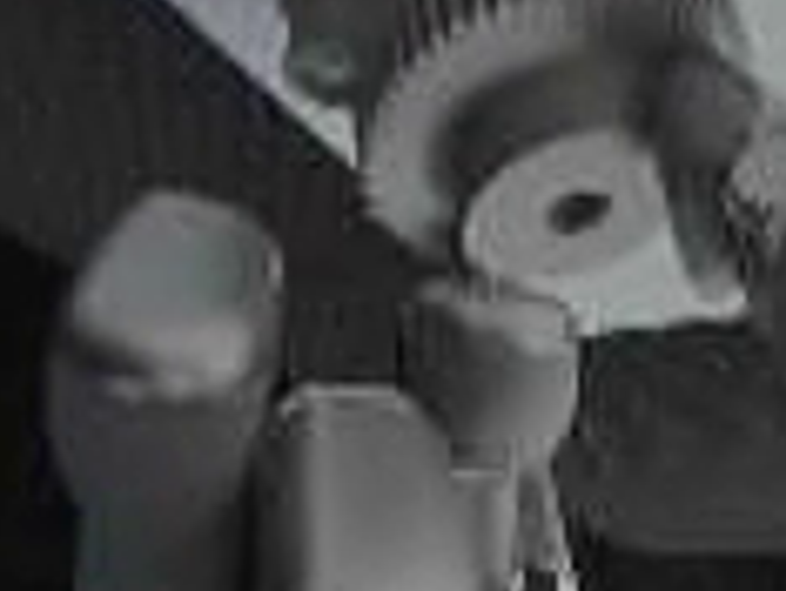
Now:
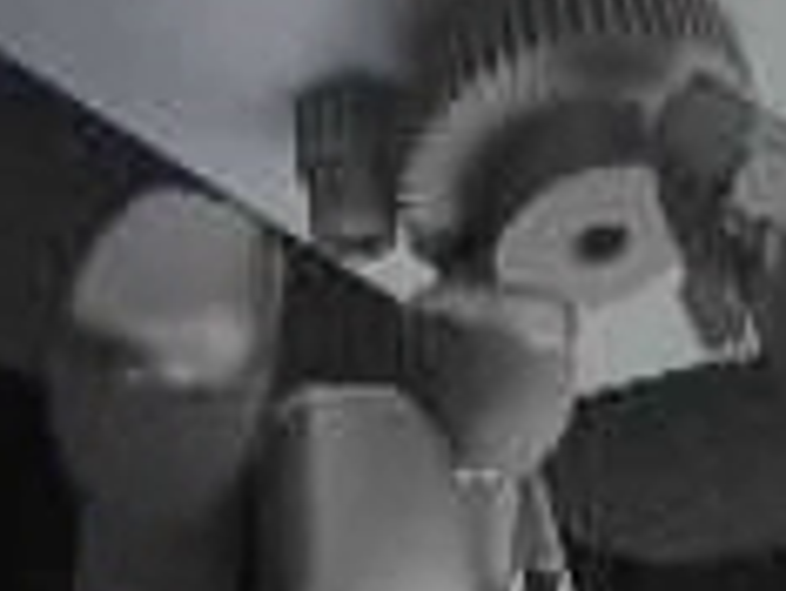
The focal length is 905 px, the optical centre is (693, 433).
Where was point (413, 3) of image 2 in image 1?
out of view
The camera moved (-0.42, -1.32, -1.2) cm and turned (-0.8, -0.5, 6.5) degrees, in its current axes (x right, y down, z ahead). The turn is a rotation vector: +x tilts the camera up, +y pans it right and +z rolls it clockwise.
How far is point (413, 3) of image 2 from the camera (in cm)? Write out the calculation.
Match in image 1: out of view, so can't triangulate
Estimated depth ≈ 12.9 cm
